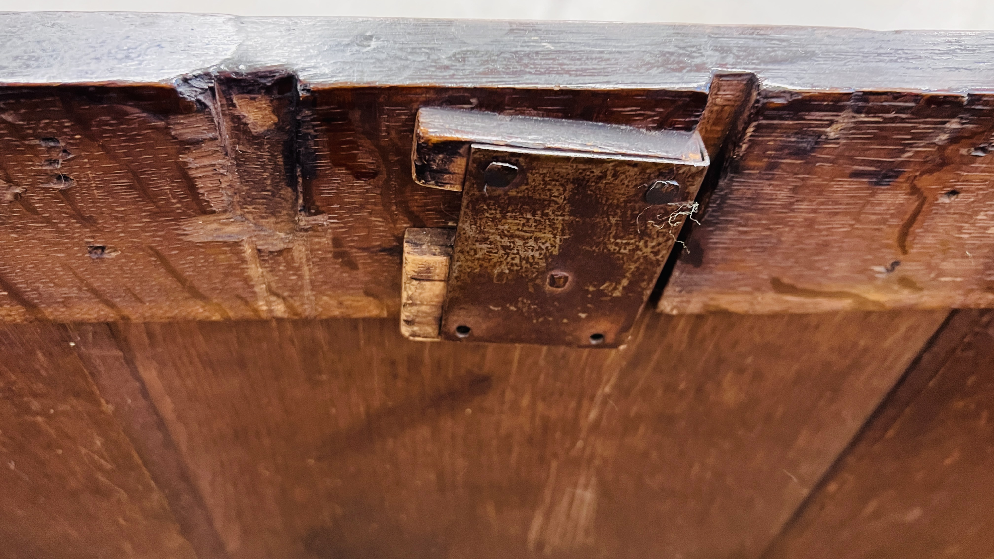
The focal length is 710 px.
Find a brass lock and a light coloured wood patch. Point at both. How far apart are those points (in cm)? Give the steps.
Brass lock: pixel (544, 227), depth ≈ 17.2 cm
Light coloured wood patch: pixel (424, 281), depth ≈ 19.0 cm
Difference in the image plane ≈ 3.4 cm
Depth difference = 19.0 - 17.2 = 1.8 cm
Total distance = √(difference in the image plane² + depth difference²) = √(3.4² + 1.8²) = 3.8 cm
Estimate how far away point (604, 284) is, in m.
0.189
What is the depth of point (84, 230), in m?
0.179
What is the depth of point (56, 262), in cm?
18.5
